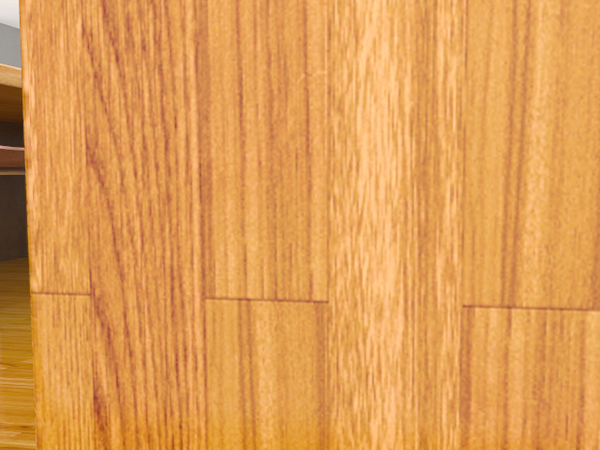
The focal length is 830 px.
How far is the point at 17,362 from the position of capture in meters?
1.48

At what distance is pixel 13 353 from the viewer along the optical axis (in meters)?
1.56

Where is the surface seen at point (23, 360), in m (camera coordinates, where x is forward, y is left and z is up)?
(1.49, 0.51, -0.25)

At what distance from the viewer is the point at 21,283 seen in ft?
8.53

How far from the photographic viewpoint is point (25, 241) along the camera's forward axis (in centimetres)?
345

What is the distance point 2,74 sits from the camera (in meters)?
1.99

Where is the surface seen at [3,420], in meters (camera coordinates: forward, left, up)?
(1.12, 0.41, -0.27)

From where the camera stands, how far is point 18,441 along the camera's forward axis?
3.39ft

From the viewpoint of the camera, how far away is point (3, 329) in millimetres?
1799

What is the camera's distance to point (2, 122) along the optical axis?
10.8ft

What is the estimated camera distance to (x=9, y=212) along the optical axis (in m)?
3.33
